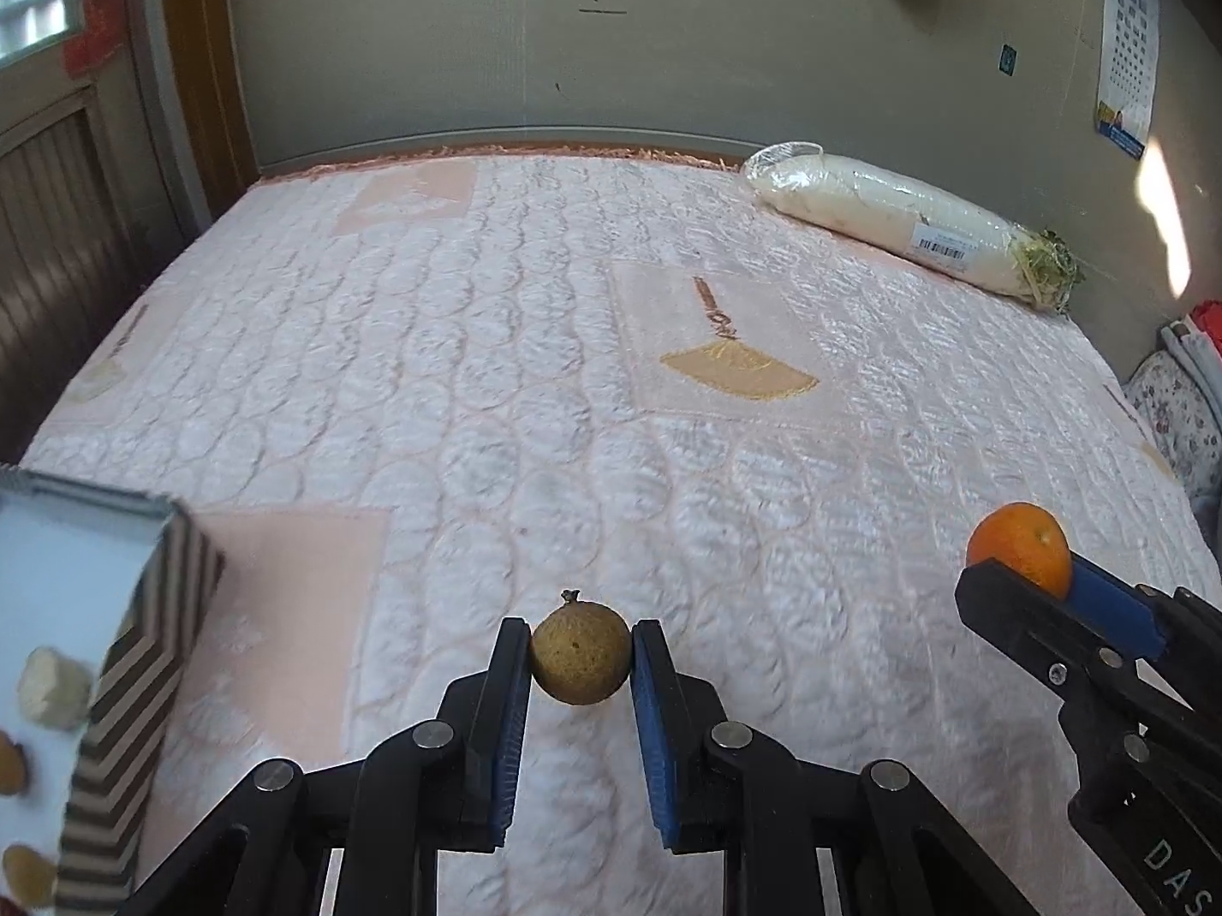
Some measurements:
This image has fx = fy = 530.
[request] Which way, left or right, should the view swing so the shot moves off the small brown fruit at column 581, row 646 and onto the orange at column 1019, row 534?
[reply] right
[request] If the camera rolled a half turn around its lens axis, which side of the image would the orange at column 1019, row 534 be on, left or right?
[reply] left
